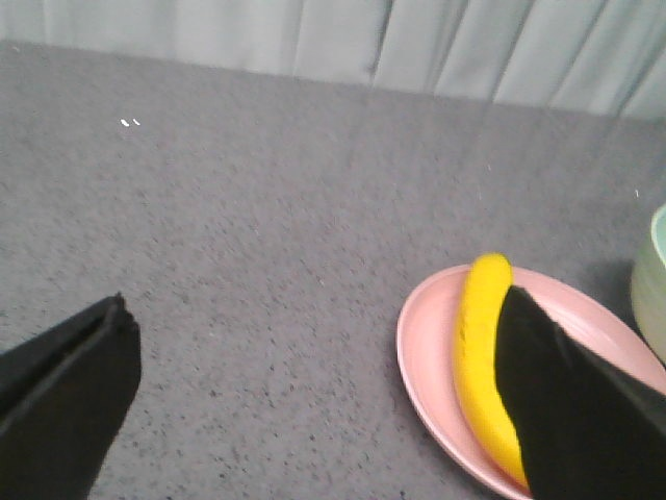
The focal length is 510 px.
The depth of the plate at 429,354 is 14.4 in.
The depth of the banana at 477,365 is 12.8 in.
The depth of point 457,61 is 28.9 in.
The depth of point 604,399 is 3.1 in.
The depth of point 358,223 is 19.0 in.
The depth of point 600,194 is 23.7 in.
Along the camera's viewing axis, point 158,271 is 15.4 in out.
